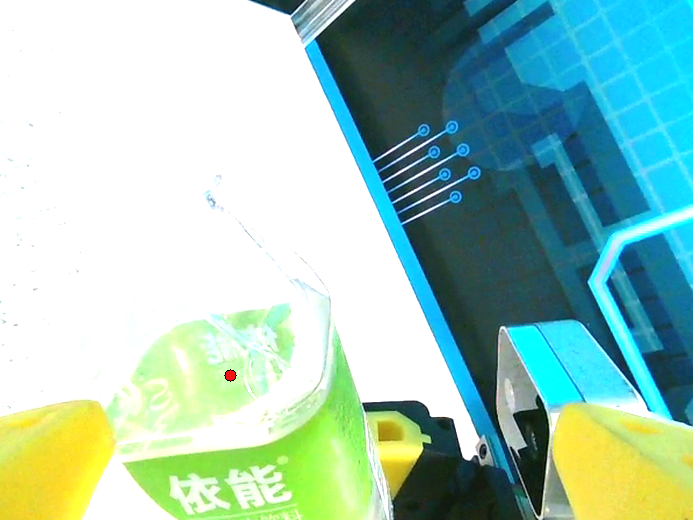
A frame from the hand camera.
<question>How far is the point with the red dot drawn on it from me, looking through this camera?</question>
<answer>approximately 8.5 centimetres</answer>
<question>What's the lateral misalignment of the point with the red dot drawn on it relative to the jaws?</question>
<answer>1.8 centimetres to the left</answer>
